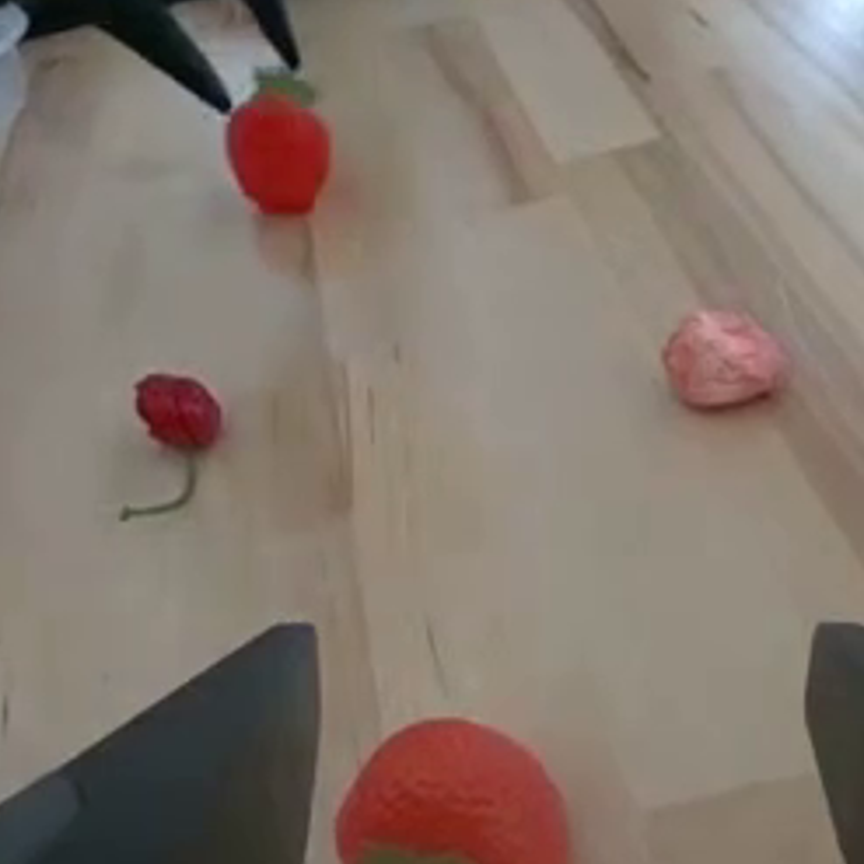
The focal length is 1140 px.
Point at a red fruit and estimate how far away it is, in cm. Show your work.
Location: (278, 131)
Edges: (229, 141), (330, 141)
Size in pixels = 330 - 229 = 101 px
Actual size: about 3.7 cm
Distance from the camera = focal length * actual size / size in pixels = 1140 * 3.7 / 101 = 41.8 cm
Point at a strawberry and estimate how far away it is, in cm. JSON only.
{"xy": [456, 813], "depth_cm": 18.7}
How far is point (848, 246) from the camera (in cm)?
34.4
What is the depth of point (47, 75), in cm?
59.6
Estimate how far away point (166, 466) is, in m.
0.32
